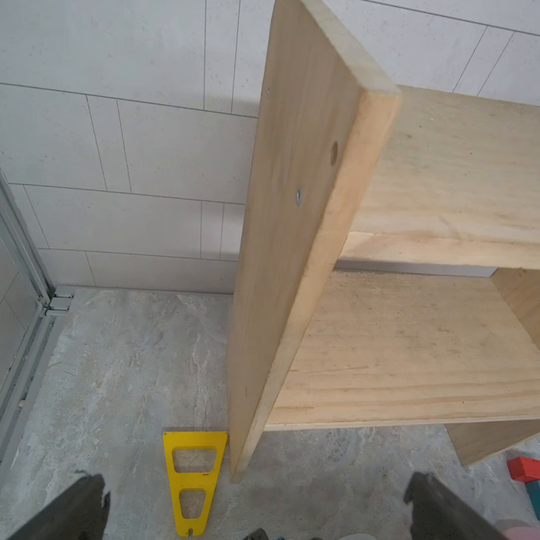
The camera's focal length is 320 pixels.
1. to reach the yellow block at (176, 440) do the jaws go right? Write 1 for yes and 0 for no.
0
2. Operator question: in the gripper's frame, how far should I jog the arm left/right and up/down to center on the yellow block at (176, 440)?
left: 0.120 meters, down: 0.295 meters
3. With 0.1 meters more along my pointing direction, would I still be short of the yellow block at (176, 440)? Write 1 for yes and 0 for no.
1
